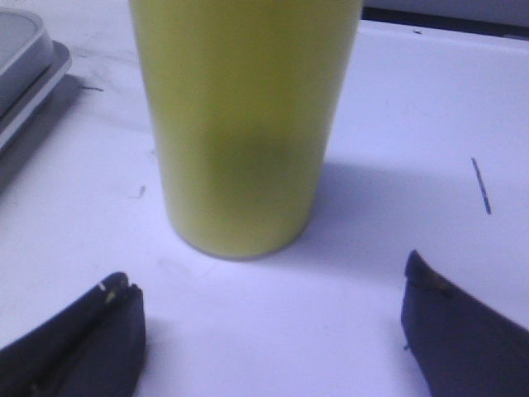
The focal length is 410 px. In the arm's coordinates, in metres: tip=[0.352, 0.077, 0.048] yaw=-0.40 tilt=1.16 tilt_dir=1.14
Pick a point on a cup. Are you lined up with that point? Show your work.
Cup: pixel (243, 74)
Spot straight below the gripper: (265, 347)
Gap right in the picture ≈ -0.011 m
Gap up in the picture ≈ 0.023 m
Picture right, in the arm's axes = (cos(yaw), sin(yaw)) = (cos(-0.40), sin(-0.40)) = (0.921, -0.389)
Picture up, in the arm's axes = (-sin(yaw), cos(yaw)) = (0.389, 0.921)
Move = gap right * picture right + gap up * picture up = -0.011 * (0.921, -0.389) + 0.023 * (0.389, 0.921) = (-0.001, 0.025) m
Goal = tip + move = (0.352, 0.077) + (-0.001, 0.025) = (0.351, 0.102) m
Length of the move = sqrt((-0.001)^2 + 0.025^2) = 0.025 m
Lined up (within 0.02 m)? 0.025 >= 0.02, so no
